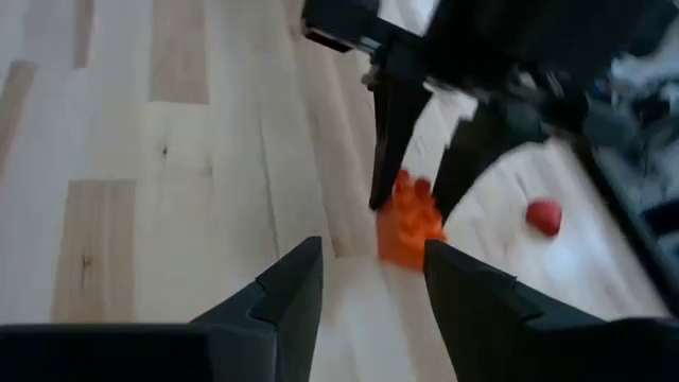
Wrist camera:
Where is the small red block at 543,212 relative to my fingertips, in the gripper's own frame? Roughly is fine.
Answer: right 0.21 meters, down 0.10 meters, forward 0.25 meters
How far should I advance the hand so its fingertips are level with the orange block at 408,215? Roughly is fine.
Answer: around 0.08 meters
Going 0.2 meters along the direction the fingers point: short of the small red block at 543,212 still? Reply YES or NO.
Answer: YES
